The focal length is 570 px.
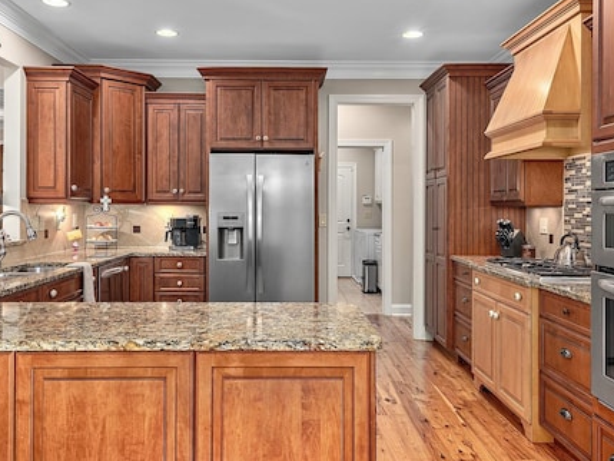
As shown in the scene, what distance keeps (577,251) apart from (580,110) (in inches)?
36.9

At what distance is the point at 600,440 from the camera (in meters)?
2.46

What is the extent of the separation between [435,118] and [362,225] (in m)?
5.09

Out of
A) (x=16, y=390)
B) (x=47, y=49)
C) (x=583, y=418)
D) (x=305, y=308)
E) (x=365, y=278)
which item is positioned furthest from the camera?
(x=365, y=278)

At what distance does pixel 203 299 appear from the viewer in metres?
4.90

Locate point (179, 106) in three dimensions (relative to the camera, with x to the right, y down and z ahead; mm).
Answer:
(-1177, -1144, 5160)

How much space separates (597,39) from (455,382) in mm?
2715

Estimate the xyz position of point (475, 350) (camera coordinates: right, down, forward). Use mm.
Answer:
(1184, 837, 4103)

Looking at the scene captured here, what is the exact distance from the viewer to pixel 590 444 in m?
2.74

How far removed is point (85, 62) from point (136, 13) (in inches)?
60.6

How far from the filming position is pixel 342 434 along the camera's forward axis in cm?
170

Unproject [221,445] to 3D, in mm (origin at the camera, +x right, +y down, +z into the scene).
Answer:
(-253, 629, 1681)

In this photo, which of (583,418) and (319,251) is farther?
(319,251)

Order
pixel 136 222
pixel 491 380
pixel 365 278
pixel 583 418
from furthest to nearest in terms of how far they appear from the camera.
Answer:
1. pixel 365 278
2. pixel 136 222
3. pixel 491 380
4. pixel 583 418

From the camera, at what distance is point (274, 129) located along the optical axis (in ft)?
15.9

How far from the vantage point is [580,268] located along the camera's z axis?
3553 millimetres

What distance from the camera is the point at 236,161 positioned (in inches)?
188

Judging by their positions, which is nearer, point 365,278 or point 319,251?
point 319,251

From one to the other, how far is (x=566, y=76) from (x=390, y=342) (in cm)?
306

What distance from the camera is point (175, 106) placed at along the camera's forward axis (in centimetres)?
516

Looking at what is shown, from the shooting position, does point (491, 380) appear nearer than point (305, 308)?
No

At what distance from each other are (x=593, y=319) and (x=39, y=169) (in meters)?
3.79

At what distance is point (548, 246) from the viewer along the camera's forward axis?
4400 mm
